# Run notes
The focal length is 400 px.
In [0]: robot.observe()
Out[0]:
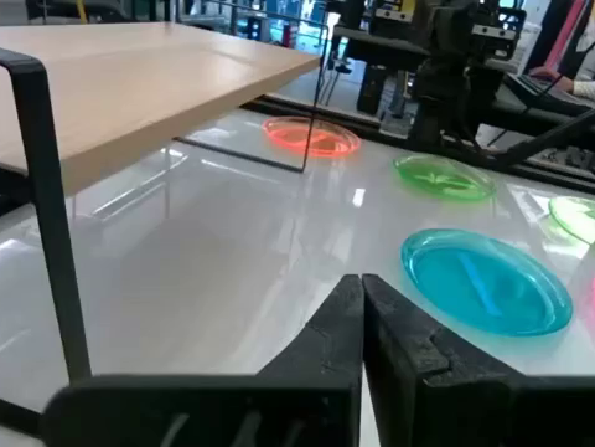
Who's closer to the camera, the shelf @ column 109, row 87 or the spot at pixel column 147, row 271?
shelf @ column 109, row 87
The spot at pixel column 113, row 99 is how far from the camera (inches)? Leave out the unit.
9.1
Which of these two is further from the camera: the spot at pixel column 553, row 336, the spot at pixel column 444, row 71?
spot at pixel column 444, row 71
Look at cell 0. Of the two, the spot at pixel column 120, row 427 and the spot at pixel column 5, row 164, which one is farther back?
spot at pixel column 5, row 164
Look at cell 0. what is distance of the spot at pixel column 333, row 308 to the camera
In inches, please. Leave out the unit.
3.2
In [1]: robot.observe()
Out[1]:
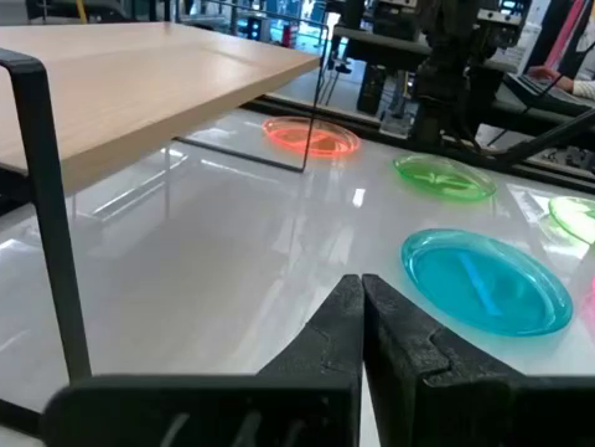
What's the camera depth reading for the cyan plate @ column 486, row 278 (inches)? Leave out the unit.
15.1
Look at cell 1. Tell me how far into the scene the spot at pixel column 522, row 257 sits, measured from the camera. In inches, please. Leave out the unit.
16.2
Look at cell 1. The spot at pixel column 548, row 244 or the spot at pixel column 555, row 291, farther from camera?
spot at pixel column 548, row 244
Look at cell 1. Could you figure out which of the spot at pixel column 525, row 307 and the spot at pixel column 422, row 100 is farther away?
spot at pixel column 422, row 100
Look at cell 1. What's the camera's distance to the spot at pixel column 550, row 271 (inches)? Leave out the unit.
16.5
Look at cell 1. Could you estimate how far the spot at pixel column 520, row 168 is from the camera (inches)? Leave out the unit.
27.1
